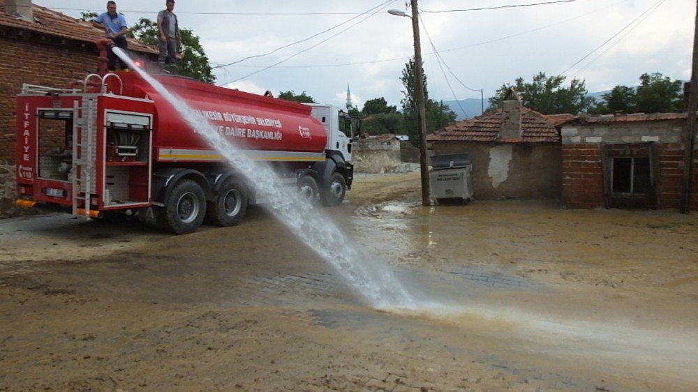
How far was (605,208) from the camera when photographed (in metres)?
14.3

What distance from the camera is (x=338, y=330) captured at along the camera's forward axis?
484 cm

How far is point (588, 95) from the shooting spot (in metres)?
53.4

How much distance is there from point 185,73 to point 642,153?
21083mm

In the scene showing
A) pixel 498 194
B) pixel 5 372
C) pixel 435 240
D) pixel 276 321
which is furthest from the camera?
pixel 498 194

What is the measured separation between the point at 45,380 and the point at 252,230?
7.52m

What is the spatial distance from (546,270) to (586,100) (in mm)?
47533

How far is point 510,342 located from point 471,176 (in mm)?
12936

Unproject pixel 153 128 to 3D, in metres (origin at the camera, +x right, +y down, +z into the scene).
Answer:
(-3.50, -1.20, 9.49)

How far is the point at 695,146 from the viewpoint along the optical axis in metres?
13.3

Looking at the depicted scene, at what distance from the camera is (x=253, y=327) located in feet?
16.0

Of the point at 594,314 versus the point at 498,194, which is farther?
the point at 498,194

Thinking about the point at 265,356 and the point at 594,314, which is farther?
the point at 594,314

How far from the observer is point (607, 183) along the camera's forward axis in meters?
14.2

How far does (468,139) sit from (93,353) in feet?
48.1

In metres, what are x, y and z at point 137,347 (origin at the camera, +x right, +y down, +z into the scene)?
(-1.70, 1.22, 4.28)

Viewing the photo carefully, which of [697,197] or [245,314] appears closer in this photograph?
[245,314]

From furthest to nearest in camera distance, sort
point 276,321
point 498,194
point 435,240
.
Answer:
point 498,194 > point 435,240 > point 276,321

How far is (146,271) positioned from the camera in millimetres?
7227

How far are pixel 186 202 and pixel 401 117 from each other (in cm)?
4859

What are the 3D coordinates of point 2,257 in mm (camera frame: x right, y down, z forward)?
(-5072, 894, 7773)

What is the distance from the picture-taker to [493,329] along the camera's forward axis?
5012mm

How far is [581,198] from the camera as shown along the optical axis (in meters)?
14.6
